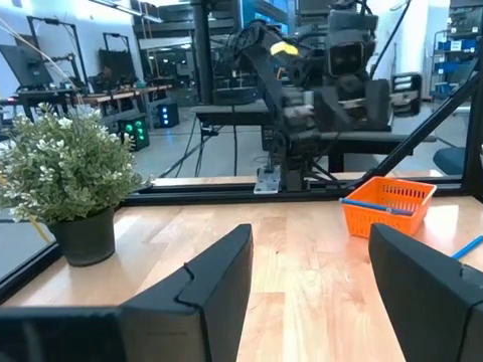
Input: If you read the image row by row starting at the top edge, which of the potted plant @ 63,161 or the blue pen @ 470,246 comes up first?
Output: the potted plant
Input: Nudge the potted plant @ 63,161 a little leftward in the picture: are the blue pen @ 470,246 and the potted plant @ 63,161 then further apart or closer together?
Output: further apart
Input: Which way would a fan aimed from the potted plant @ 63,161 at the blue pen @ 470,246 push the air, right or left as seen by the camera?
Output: right
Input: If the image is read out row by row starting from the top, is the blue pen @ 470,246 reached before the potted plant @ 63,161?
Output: no
